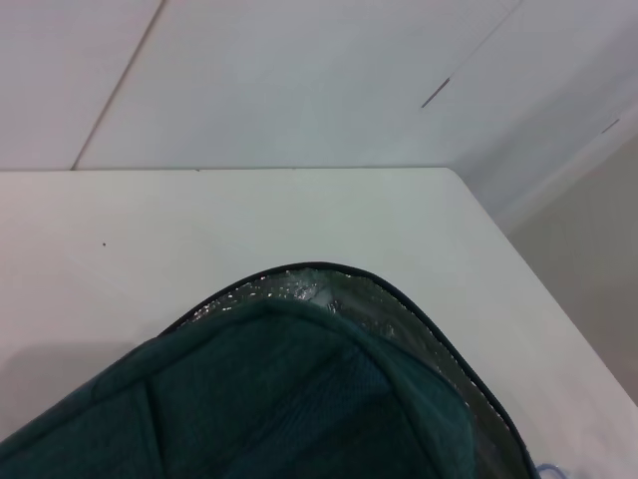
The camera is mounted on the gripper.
range to the spot at pixel (238, 16) (m) = 0.409
the spot at pixel (490, 153) depth value (m) = 0.955
farther from viewpoint the spot at pixel (596, 222) vs the spot at pixel (356, 93) = spot at pixel (596, 222)
the spot at pixel (634, 53) vs the spot at pixel (325, 91) farther = spot at pixel (634, 53)
estimated 3D distance, the spot at pixel (325, 91) to the spot at pixel (634, 53) (m) = 0.584
camera-to-spot at pixel (229, 258) distance (m) = 0.507
